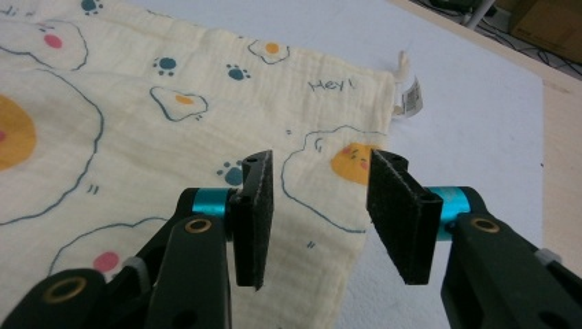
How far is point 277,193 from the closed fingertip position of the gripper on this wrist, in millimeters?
48

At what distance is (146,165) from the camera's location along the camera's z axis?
0.151 meters

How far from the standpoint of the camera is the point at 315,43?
239 millimetres

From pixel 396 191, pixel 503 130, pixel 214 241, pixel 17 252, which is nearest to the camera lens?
pixel 214 241

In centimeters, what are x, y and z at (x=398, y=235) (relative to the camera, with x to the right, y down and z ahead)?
(3.0, 2.0, 8.3)

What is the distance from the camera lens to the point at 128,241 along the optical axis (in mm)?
129

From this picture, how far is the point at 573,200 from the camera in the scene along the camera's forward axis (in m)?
0.200

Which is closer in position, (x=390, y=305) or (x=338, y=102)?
(x=390, y=305)

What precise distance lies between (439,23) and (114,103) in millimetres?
312

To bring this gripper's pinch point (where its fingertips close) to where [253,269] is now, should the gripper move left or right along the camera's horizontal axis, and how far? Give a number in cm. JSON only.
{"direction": "left", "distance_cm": 1.8}

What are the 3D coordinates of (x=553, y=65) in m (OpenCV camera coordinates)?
(1.482, -0.558, 1.670)

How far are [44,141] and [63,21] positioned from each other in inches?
4.03

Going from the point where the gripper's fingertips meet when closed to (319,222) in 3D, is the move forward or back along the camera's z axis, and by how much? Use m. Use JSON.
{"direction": "forward", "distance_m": 0.040}

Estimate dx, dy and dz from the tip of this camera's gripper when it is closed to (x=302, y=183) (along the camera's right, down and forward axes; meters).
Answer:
(-0.002, 0.004, 0.051)

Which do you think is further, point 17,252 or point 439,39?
point 439,39

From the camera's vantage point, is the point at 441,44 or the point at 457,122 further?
the point at 441,44

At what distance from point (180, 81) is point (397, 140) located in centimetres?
14.5

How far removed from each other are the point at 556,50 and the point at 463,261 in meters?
2.353

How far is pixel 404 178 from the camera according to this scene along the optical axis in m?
0.083

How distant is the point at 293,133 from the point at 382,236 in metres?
0.099

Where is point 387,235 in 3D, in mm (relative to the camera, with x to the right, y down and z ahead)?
(30, 22, 91)

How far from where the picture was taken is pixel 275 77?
0.207m

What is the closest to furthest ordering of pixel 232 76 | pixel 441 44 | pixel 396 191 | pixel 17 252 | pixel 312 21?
pixel 396 191, pixel 17 252, pixel 232 76, pixel 312 21, pixel 441 44

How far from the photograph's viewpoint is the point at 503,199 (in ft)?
0.610

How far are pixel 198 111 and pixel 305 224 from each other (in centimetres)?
9.1

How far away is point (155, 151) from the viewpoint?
15.7 cm

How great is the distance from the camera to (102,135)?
15.6cm
